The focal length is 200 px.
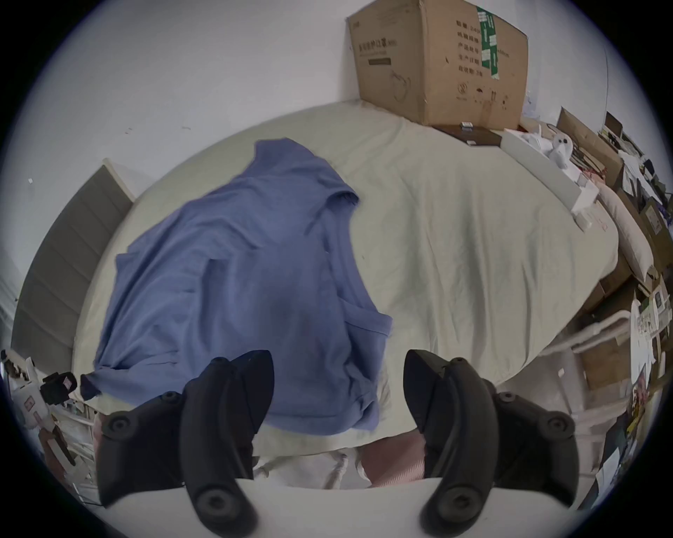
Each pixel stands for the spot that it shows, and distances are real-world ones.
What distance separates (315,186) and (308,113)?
26.68 inches

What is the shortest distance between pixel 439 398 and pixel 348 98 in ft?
3.956

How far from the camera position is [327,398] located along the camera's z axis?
0.486 ft

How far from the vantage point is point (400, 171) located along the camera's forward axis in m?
0.320

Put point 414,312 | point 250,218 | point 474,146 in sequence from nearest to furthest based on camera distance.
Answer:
point 414,312, point 250,218, point 474,146

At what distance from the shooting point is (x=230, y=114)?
0.707 meters

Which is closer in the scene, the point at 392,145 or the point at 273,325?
the point at 273,325

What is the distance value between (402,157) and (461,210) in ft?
0.587

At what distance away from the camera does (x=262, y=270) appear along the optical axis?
232 mm

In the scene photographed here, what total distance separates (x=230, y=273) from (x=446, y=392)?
0.843 ft

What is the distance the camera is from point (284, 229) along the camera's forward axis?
0.890 feet

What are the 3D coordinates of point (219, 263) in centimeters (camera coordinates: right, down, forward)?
(-16.7, -0.9, 25.5)

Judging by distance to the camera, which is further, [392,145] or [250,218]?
[392,145]

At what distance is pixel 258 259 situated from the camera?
243mm

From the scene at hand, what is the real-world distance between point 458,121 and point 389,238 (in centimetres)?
60.2

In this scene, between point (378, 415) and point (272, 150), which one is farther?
point (272, 150)

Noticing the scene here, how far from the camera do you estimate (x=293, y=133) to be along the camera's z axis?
1.763 ft

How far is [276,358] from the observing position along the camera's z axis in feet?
0.561

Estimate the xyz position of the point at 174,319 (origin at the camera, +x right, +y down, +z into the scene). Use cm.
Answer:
(-23.2, 7.1, 21.8)

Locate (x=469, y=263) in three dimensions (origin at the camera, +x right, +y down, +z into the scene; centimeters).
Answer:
(15.7, -0.7, 20.2)

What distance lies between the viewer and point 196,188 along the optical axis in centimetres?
46.4

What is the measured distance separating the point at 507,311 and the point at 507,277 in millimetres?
44

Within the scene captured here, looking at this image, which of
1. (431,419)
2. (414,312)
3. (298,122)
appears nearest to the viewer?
(431,419)
